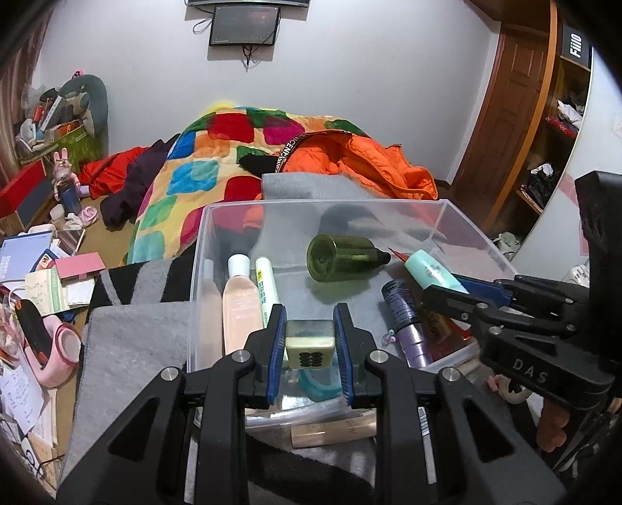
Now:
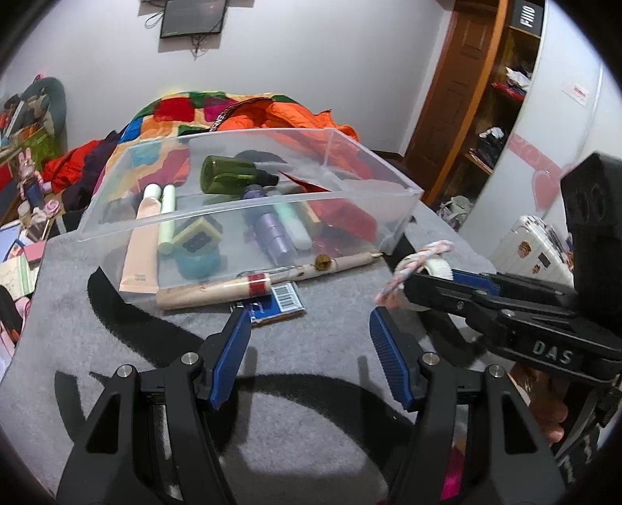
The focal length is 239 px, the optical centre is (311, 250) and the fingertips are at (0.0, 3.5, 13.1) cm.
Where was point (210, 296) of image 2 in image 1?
[356, 435]
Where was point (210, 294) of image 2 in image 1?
[357, 433]
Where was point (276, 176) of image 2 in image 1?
[388, 255]
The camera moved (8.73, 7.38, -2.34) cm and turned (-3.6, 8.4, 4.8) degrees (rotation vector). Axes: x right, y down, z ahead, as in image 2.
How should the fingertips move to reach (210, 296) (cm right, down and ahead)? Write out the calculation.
Same point in image 1: (356, 435)
Lens distortion: too large to triangulate
Depth ≈ 14.7 cm
Right of the camera ≈ -6.7 cm
Down from the camera ≈ 3.0 cm
From the fingertips = (right, down, depth) − fingertips = (-6.7, 3.0, 14.7) − (0.0, 3.5, 13.1) = (-6.7, -0.5, 1.6) cm
Between the fingers? no
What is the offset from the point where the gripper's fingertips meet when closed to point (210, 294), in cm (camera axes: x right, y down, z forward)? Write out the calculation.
Same point in image 1: (357, 433)
Lens distortion: too large to triangulate
Depth ≈ 14.7 cm
Right of the camera ≈ -6.7 cm
Down from the camera ≈ 2.9 cm
From the fingertips = (right, down, depth) − fingertips = (-6.7, 2.9, 14.7) − (0.0, 3.5, 13.1) = (-6.7, -0.6, 1.6) cm
Between the fingers? no
